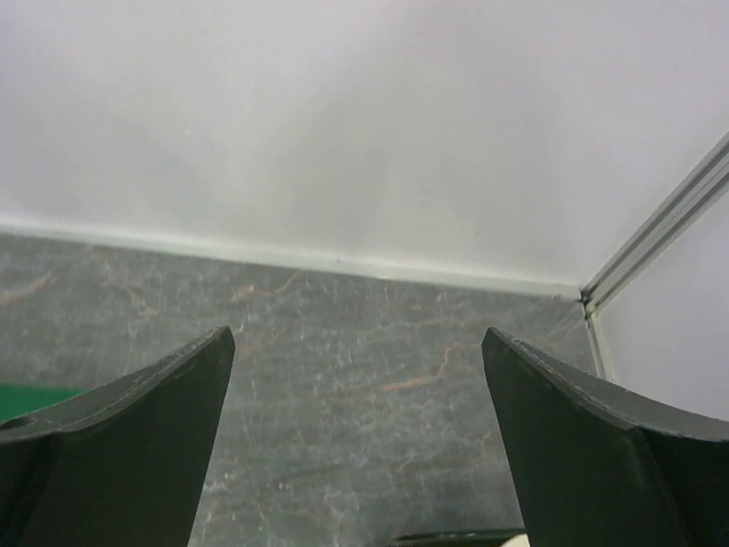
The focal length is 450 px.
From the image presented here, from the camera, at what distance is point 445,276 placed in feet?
2.185

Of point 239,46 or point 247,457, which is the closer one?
point 239,46

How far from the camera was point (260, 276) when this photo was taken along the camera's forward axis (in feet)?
2.090

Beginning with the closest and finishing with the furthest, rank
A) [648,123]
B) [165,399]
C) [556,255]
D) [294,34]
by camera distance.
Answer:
[165,399], [294,34], [648,123], [556,255]

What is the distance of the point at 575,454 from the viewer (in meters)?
0.086

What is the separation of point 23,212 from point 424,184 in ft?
1.886

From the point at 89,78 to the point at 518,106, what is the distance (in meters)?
0.448

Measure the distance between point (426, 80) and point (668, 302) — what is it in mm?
397

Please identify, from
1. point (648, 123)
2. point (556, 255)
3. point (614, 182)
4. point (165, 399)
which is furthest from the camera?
point (556, 255)

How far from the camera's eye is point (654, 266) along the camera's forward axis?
57.0cm

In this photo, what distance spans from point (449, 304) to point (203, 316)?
0.340 m

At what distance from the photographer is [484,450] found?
0.527 metres

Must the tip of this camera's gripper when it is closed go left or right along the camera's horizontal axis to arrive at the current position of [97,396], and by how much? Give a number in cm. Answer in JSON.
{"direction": "left", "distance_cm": 5.2}

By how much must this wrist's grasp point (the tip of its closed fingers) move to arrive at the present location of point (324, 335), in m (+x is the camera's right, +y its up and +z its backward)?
(-0.049, -0.060, -0.444)

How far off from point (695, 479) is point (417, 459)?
0.497m

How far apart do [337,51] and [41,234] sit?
1.703 feet

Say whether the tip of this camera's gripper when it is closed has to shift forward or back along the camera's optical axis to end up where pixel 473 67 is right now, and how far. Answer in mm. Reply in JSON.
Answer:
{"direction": "forward", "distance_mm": 278}

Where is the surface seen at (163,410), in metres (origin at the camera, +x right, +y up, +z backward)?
(-0.044, -0.030, -0.097)

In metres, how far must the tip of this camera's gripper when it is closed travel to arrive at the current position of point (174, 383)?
0.062

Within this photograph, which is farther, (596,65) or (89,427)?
(596,65)

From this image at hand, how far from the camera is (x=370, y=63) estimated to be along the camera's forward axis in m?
0.430

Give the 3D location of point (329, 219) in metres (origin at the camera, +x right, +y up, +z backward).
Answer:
(-0.044, 0.075, -0.607)

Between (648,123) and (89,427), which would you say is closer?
(89,427)

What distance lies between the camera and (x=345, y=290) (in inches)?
25.10

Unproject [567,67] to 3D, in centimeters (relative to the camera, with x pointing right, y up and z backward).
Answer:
(19.6, 19.7, -42.0)

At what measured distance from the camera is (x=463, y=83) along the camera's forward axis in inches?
17.36

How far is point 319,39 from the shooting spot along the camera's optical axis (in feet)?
1.364
